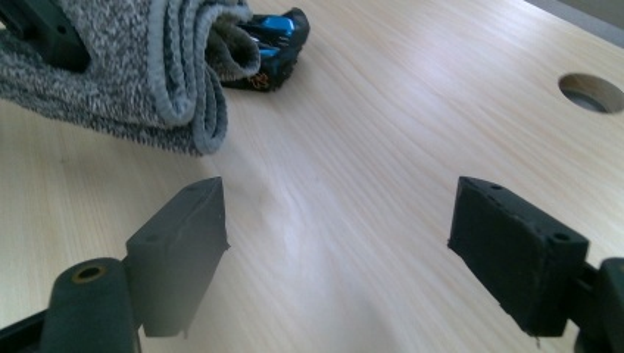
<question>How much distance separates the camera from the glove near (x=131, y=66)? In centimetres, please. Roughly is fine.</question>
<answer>10 centimetres.</answer>
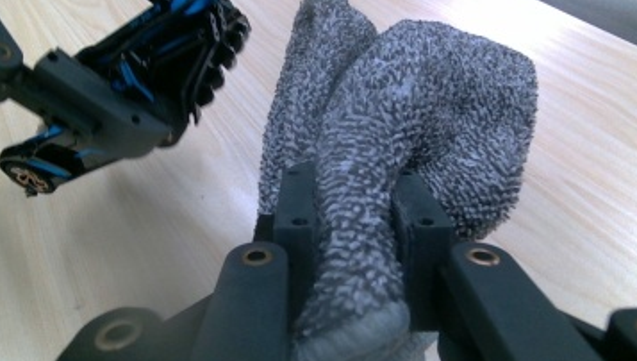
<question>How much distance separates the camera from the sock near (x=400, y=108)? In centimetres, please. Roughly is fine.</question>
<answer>9 centimetres.</answer>
